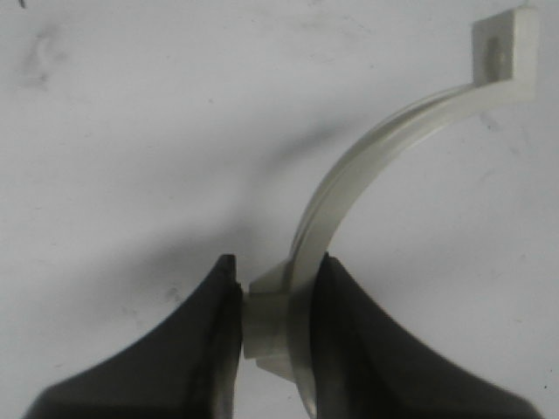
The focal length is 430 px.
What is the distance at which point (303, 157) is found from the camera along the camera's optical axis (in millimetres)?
215

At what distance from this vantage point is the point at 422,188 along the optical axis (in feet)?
0.74

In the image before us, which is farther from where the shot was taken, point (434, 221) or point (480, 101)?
point (434, 221)

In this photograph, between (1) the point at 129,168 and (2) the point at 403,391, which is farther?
(1) the point at 129,168

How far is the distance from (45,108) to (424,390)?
19.6cm

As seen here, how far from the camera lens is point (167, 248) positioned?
20.4 cm

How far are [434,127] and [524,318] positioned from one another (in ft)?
0.58

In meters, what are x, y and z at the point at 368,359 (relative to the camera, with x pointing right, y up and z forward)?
(0.015, -0.028, 0.072)

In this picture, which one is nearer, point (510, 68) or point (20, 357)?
point (510, 68)

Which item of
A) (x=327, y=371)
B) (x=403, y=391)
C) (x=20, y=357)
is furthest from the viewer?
(x=20, y=357)

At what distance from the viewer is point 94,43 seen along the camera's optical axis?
200 mm

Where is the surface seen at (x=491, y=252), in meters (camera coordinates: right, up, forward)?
(0.114, -0.034, 0.232)

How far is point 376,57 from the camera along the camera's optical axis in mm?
223

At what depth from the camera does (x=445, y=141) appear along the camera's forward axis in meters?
0.23

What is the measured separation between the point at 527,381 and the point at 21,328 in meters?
0.26

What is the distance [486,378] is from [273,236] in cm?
13.9

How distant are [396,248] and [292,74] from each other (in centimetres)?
10.4

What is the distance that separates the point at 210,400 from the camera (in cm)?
7.2

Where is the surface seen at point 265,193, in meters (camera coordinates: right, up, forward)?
(-0.007, -0.002, 0.212)

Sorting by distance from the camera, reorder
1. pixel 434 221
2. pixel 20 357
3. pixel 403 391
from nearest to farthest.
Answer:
pixel 403 391
pixel 20 357
pixel 434 221

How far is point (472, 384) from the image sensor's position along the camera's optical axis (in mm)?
65

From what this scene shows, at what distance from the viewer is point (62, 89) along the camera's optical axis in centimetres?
19.7

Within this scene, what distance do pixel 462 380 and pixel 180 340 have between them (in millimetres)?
47
